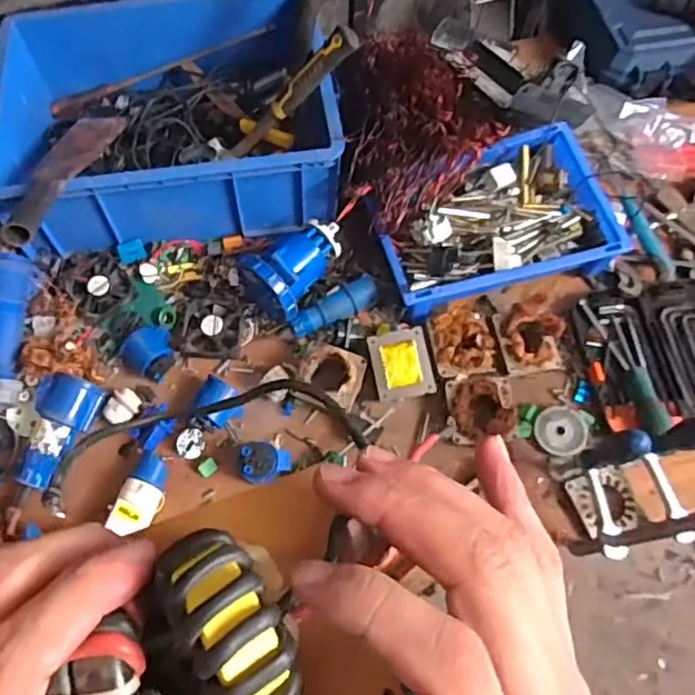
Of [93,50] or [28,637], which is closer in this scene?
[28,637]

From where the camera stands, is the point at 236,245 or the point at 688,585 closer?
the point at 236,245

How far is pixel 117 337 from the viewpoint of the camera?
34.47 inches

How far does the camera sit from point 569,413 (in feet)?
2.861

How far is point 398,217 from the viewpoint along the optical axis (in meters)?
0.864

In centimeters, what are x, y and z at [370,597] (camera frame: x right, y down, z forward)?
(0.5, 6.1, 16.6)

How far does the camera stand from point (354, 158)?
818 mm

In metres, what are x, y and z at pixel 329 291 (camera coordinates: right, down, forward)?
(-0.028, -0.082, 0.912)

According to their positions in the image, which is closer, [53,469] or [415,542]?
[415,542]

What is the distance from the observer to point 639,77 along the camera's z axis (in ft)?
3.362

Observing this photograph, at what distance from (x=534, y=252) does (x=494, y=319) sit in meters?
0.109

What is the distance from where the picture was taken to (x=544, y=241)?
0.898m

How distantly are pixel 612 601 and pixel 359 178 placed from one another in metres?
1.122

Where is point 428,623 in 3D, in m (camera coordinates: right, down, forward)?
(0.018, 0.065, 0.164)

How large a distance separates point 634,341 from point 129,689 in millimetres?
872

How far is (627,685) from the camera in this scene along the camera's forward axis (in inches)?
55.99

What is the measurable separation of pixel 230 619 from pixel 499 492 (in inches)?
3.96

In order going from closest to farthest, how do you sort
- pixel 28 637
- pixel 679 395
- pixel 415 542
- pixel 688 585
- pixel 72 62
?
pixel 28 637 < pixel 415 542 < pixel 679 395 < pixel 72 62 < pixel 688 585

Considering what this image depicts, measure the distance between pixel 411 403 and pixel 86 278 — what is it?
0.489 m

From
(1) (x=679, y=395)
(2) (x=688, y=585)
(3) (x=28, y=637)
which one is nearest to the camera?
(3) (x=28, y=637)

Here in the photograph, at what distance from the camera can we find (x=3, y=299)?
822mm

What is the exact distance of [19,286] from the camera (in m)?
0.840

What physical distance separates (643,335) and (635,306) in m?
0.042
